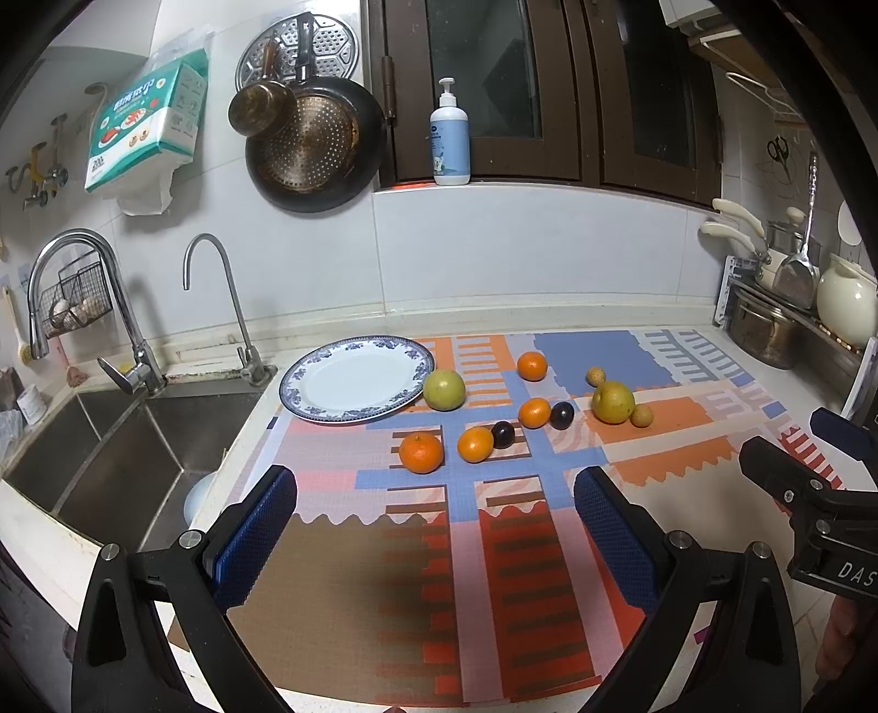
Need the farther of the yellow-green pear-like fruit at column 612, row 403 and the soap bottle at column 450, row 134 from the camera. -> the soap bottle
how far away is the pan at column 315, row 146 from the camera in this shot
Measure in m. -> 0.376 metres
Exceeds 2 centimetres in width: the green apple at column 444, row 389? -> yes
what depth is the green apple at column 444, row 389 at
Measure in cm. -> 37.6 centimetres
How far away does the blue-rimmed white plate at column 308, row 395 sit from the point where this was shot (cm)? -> 43.3 centimetres
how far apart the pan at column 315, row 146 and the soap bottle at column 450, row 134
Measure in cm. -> 20.1 centimetres
